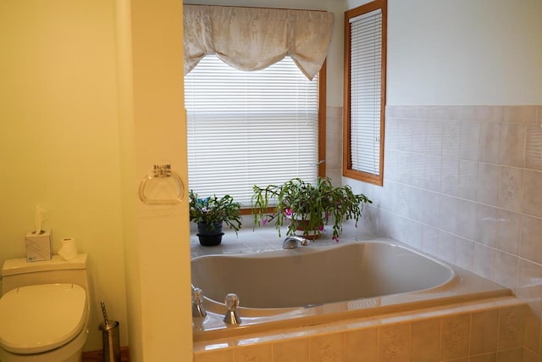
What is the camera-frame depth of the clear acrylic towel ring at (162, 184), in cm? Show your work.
Edges: (138, 191), (186, 191)
Real span parallel to the image plane ≈ 18.6 cm
Apparent span = 186 − 138 = 48 px
Focal length ≈ 590 px
Depth = focal length × real span ÷ apparent span = 590 × 18.6 ÷ 48 = 228.6 cm
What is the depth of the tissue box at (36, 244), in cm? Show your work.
Edges: (41, 230), (41, 261)
Real span parallel to the image plane ≈ 15.7 cm
Apparent span = 261 − 230 = 31 px
Depth = focal length × real span ÷ apparent span = 590 × 15.7 ÷ 31 = 298.8 cm
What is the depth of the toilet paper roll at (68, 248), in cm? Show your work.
Edges: (67, 237), (67, 260)
Real span parallel to the image plane ≈ 11.8 cm
Apparent span = 260 − 237 = 23 px
Depth = focal length × real span ÷ apparent span = 590 × 11.8 ÷ 23 = 302.7 cm
